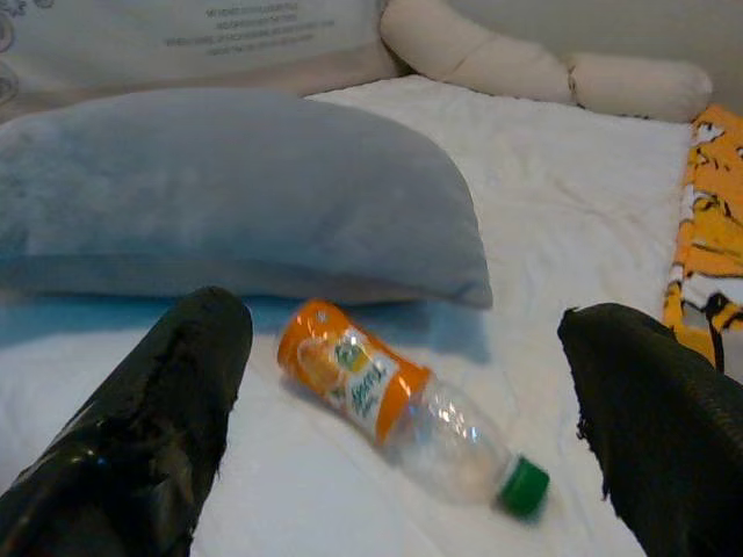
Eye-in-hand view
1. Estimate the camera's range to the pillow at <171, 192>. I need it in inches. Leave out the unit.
12.5
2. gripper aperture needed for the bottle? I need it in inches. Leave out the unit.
2.2
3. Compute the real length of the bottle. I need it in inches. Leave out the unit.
7.2
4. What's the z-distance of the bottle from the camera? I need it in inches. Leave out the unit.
11.5
